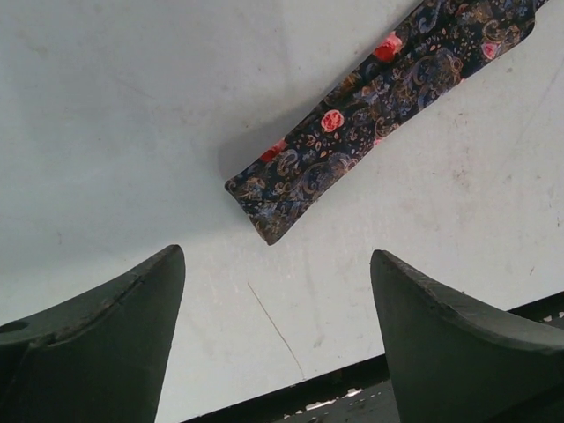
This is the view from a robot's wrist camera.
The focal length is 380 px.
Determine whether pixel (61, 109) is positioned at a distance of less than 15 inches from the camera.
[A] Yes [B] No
[A] Yes
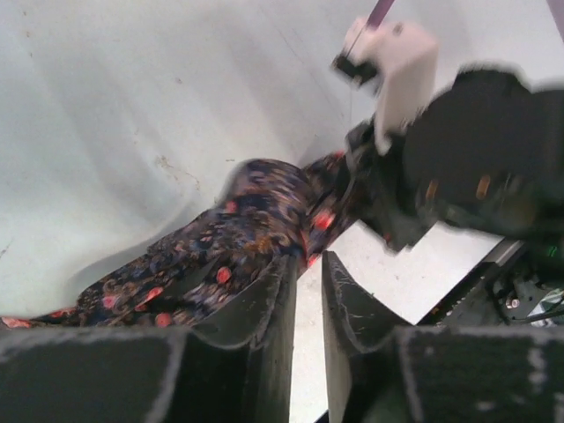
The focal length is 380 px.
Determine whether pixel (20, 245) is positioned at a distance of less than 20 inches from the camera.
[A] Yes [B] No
[A] Yes
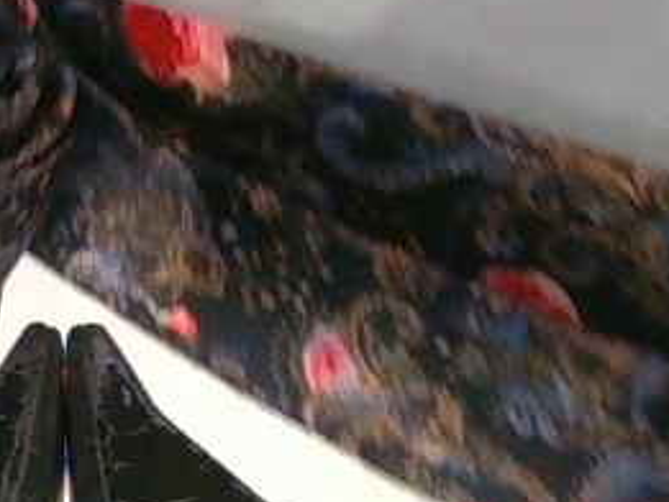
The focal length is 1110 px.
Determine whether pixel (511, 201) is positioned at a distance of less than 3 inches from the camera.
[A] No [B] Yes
[A] No
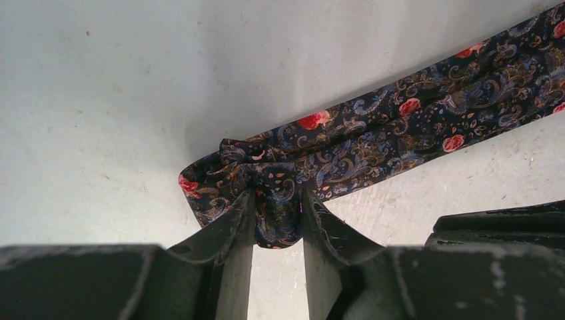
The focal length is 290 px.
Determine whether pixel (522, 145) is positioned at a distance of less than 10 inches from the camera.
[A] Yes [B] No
[A] Yes
